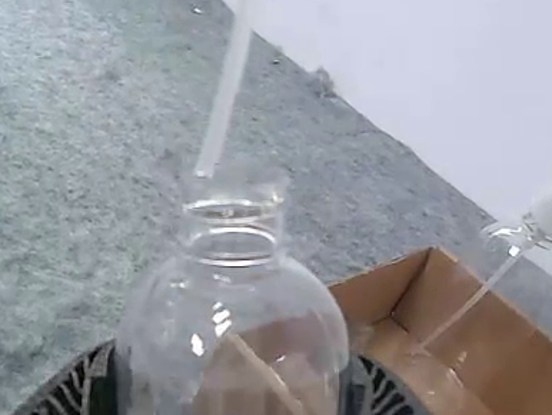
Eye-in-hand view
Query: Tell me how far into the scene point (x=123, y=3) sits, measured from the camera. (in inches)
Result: 22.3 inches
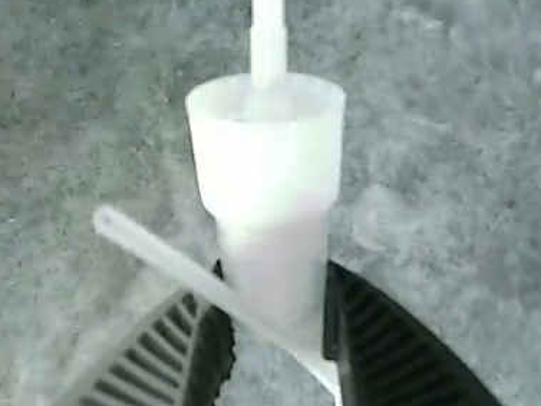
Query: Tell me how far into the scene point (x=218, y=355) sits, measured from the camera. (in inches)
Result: 4.5 inches
